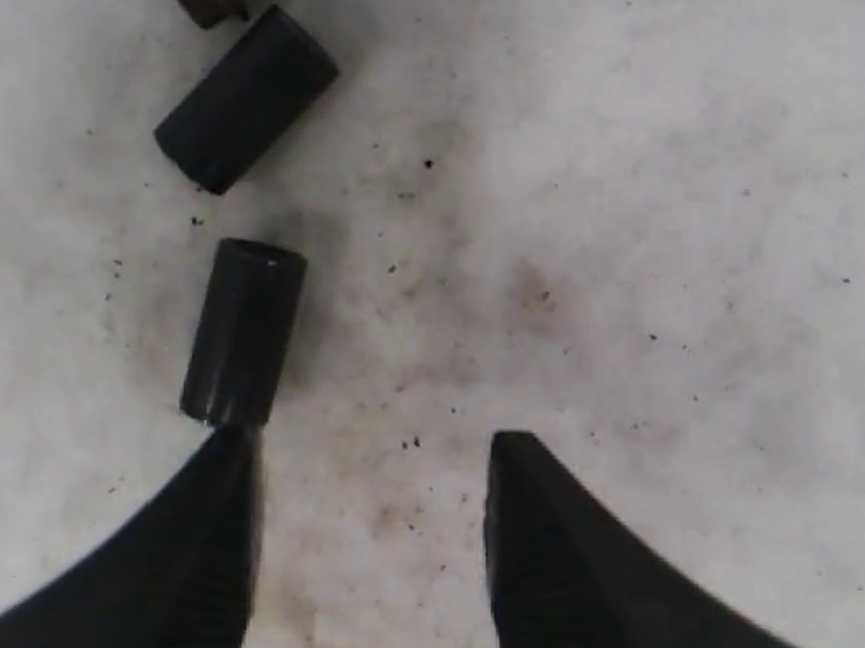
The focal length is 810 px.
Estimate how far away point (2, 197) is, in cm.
16.9
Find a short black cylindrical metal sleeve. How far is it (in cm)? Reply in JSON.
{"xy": [247, 322], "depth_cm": 15.1}
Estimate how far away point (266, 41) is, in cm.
14.4
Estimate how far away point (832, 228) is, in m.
0.15
